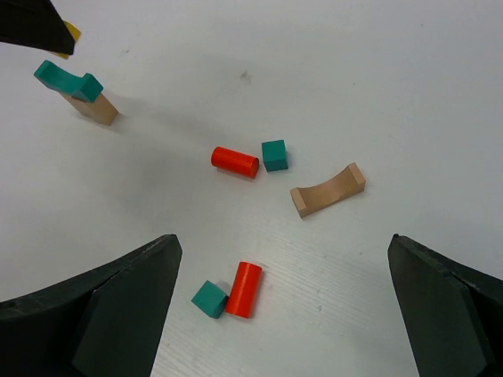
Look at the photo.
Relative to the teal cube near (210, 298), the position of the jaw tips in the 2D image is higher.
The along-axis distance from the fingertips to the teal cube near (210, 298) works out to 5.9 centimetres.
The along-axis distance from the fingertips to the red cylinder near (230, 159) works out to 19.8 centimetres.
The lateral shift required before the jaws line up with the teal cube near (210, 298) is 6.7 centimetres left.
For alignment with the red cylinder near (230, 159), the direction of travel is left.
